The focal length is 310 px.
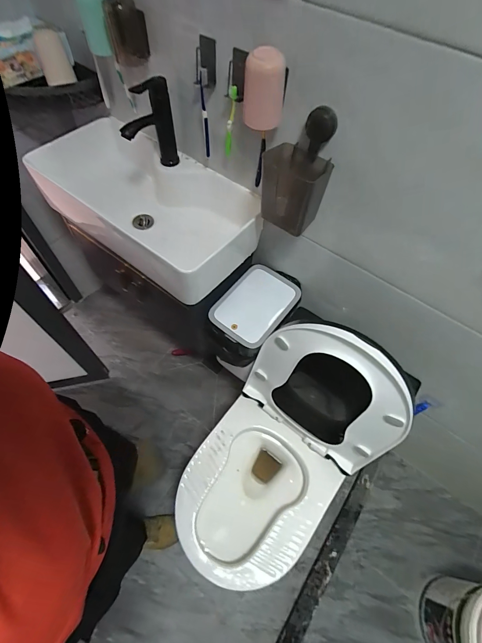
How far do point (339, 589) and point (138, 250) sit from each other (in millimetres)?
1276

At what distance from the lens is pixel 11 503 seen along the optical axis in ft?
0.723

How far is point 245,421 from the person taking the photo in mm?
1021

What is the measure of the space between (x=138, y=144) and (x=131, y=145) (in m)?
0.020

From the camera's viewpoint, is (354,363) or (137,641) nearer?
(354,363)

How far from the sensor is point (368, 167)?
0.617 metres

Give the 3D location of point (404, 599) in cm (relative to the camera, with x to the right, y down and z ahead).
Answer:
(55.6, 94.3, 104.8)

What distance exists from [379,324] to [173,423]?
901mm

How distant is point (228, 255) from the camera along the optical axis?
0.836 meters

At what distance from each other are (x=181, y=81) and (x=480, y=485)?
1.553 metres

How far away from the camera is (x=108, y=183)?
87.6 cm

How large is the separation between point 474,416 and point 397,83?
2.721 feet

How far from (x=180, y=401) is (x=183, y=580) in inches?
24.06

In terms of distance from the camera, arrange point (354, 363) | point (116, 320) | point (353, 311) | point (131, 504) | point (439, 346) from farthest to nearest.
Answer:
point (116, 320)
point (131, 504)
point (353, 311)
point (439, 346)
point (354, 363)

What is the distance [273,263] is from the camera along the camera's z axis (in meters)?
0.914

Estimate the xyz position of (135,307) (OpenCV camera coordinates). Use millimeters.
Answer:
(-527, -72, 1547)

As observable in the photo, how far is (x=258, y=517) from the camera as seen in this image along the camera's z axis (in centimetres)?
93.1

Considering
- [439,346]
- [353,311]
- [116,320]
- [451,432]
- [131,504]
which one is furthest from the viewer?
[116,320]

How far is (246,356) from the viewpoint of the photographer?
880 millimetres

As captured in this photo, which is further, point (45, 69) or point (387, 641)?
point (387, 641)

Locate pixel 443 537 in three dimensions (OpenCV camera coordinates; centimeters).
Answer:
(76.2, 81.5, 116.3)

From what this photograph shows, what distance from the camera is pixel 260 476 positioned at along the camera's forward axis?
104.9 cm

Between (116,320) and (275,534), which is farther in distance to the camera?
(116,320)
